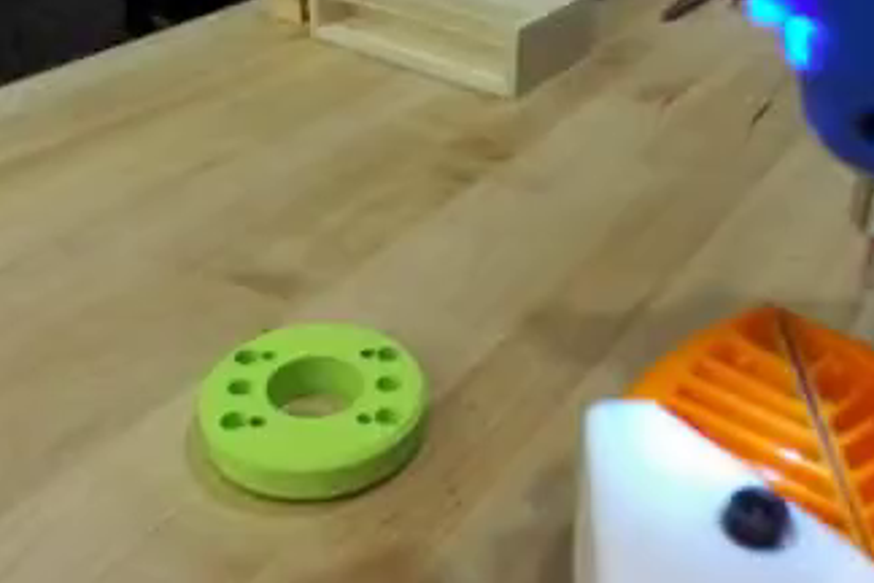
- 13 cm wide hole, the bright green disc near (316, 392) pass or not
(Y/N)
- Y
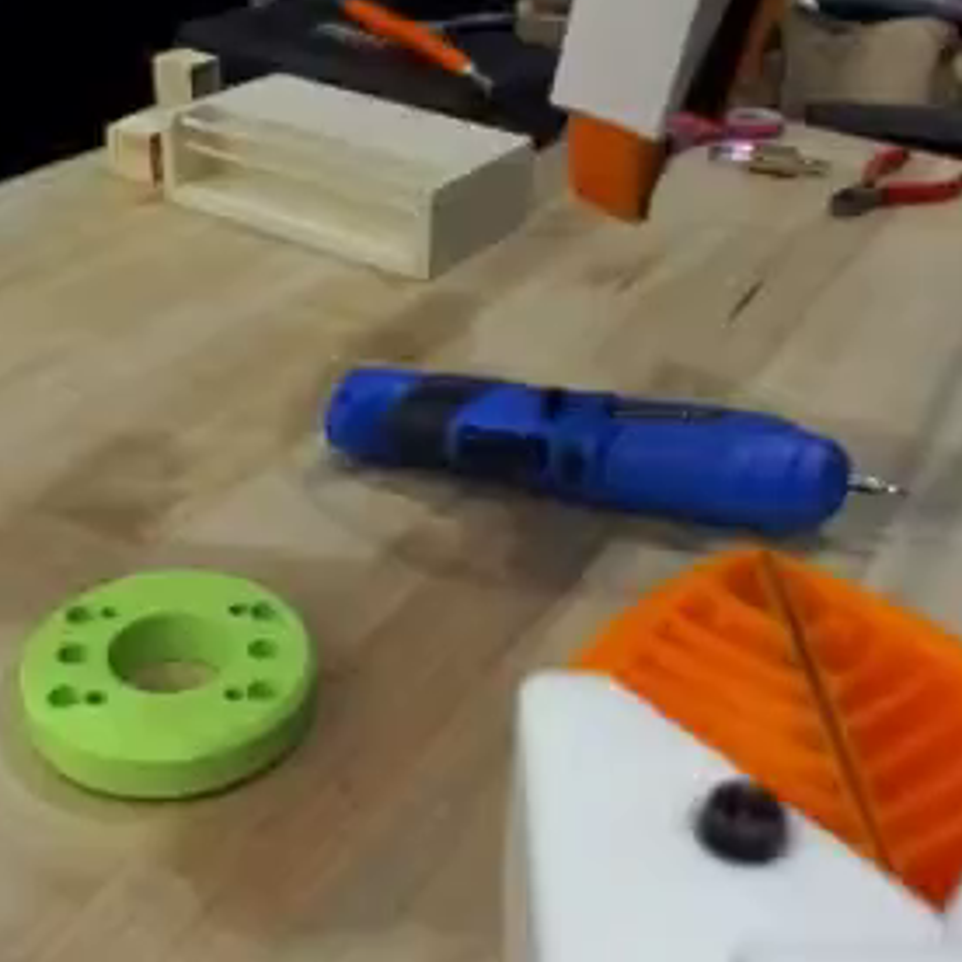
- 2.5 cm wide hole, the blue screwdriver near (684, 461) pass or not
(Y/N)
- N
